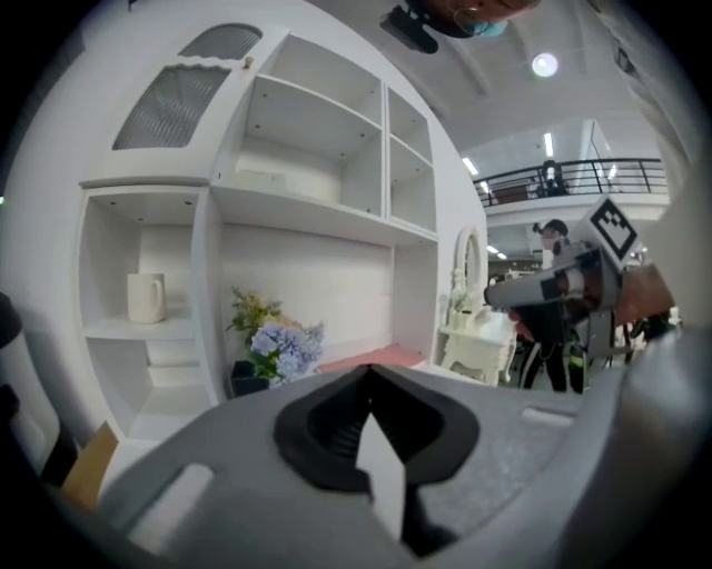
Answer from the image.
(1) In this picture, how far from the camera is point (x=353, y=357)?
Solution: About 702 millimeters.
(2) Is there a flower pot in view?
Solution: Yes.
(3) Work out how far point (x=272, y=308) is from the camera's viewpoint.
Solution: About 516 millimeters.
